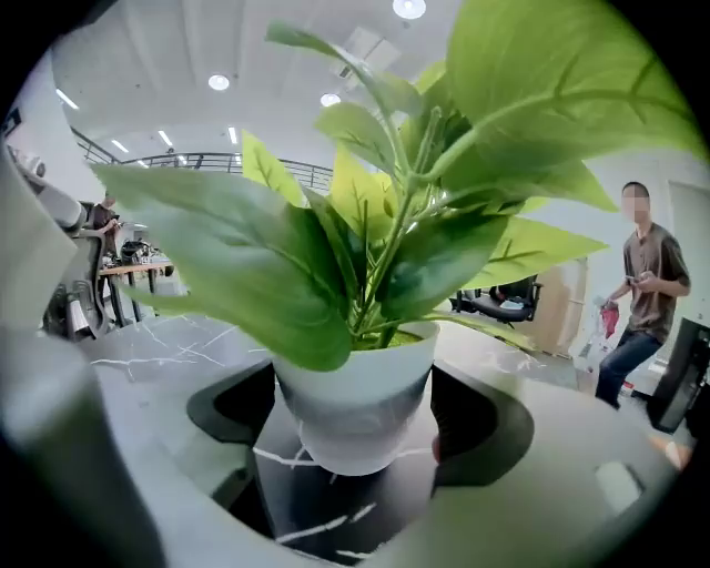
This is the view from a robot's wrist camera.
the point at x=237, y=171 camera depth ... 382 cm
